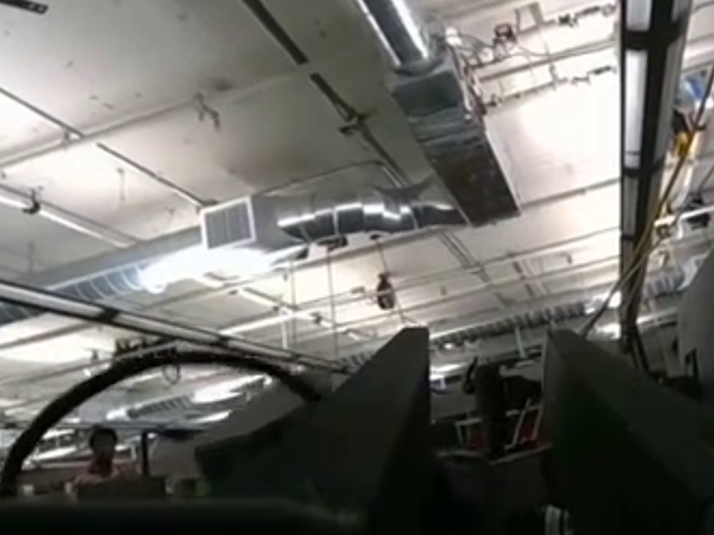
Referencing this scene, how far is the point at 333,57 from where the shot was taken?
111.78 inches

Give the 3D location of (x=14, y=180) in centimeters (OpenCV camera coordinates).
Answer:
(-153.7, -40.0, 328.7)

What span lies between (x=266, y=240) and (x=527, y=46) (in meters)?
1.582

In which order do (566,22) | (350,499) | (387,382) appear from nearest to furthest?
(350,499)
(387,382)
(566,22)

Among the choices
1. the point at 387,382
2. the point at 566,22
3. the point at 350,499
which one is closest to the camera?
the point at 350,499

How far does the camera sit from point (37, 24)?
250.2 centimetres

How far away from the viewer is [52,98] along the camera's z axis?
285.6 cm

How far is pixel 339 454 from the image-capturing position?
0.219 feet

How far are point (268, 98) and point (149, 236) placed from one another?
1.281 m

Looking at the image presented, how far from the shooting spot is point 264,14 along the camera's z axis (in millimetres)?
2551

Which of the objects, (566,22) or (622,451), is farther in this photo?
(566,22)

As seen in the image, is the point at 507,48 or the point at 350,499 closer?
the point at 350,499

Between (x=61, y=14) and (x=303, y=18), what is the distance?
833 mm

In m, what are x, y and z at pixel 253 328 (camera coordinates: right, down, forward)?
(-0.701, 0.419, 4.971)

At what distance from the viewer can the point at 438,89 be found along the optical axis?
2.538m

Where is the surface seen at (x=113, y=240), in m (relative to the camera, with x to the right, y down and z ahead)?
(-1.299, -0.151, 3.897)

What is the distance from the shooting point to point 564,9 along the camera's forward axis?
2.605 m

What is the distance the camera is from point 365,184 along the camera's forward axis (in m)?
3.663

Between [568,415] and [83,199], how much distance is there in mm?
3697

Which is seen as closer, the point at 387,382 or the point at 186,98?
the point at 387,382

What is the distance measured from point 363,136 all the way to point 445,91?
890mm

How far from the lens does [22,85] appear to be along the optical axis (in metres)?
2.760

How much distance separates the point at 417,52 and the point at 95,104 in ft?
4.501
